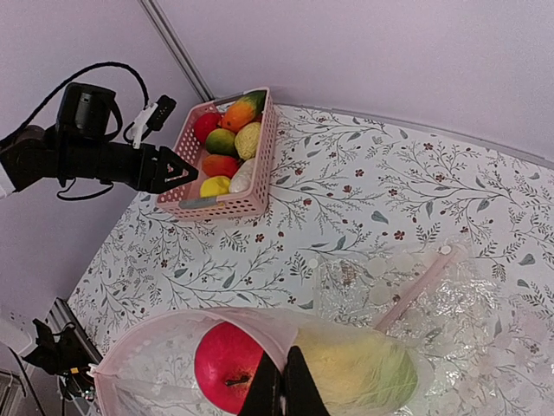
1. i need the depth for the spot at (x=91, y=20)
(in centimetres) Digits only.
49.8
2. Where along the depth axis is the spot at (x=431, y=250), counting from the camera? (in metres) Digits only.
0.397
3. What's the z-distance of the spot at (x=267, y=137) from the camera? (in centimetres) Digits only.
57.7
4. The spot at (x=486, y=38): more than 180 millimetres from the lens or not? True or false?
true
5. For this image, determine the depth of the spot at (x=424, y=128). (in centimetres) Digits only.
52.4
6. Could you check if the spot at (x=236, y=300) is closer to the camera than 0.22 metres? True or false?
false
